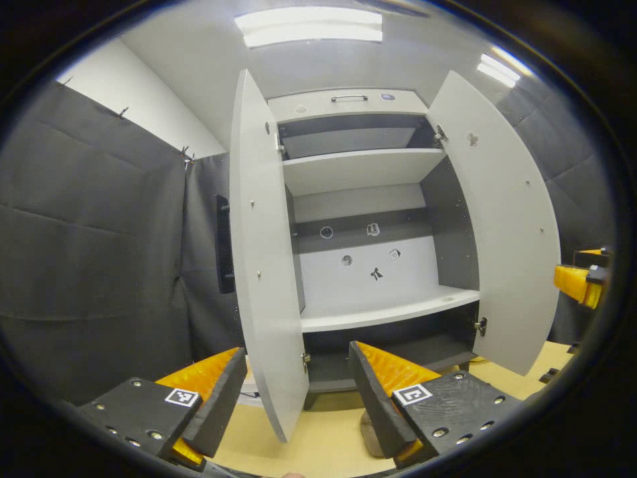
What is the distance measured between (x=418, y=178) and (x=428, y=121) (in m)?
0.250

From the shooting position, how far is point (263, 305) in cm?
23.9

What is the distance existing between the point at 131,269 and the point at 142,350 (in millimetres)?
439

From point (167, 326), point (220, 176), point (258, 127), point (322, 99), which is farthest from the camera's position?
point (220, 176)

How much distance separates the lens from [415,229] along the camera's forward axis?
0.725m

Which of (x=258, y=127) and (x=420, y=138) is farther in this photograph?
(x=420, y=138)

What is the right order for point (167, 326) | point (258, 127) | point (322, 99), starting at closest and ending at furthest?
point (258, 127)
point (322, 99)
point (167, 326)

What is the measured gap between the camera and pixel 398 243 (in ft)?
2.357

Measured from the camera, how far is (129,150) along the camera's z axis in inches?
27.41

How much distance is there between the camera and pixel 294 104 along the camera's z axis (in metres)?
0.565

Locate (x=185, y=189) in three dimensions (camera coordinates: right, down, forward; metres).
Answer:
(-0.845, -0.371, 1.140)

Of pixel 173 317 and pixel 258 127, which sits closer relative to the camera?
pixel 258 127

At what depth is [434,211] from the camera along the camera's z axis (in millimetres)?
661

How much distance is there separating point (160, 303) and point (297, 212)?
86.0 centimetres

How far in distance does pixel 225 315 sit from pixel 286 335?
34.27 inches

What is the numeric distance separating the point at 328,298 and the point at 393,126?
688 mm

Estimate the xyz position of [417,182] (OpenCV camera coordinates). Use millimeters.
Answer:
(389, -244, 740)

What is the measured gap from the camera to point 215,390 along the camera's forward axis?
0.252ft

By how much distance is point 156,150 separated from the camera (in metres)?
0.925

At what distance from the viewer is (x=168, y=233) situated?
98.1 centimetres

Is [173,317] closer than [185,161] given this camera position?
Yes

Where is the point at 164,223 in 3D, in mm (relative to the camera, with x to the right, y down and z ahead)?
(-852, -104, 955)

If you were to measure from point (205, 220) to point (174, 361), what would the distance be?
939 millimetres
